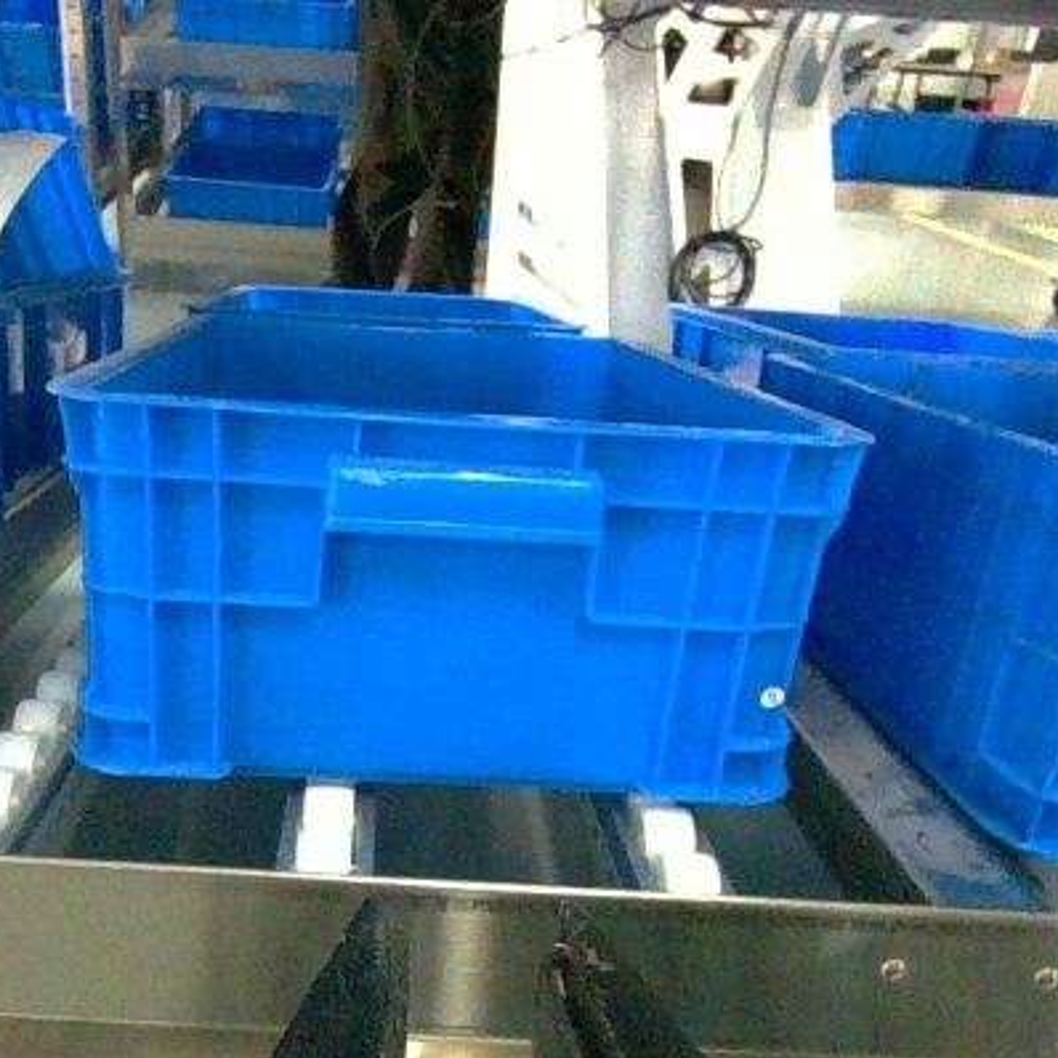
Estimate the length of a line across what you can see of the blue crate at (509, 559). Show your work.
Physical size ≈ 28.8 cm
Endpoints: (87, 541), (815, 573)
Size in the image = √((815 − 87)² + (573 − 541)²) = 729 px
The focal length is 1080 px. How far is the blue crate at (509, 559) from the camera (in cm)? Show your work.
Depth = focal length × physical size ÷ size in the image = 1080 × 28.8 ÷ 729 = 42.7 cm
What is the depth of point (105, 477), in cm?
40.8
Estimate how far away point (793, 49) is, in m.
1.338
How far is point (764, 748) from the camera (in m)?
0.455
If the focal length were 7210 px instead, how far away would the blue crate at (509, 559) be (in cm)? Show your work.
Depth = focal length × physical size ÷ size in the image = 7210 × 28.8 ÷ 729 = 284.8 cm
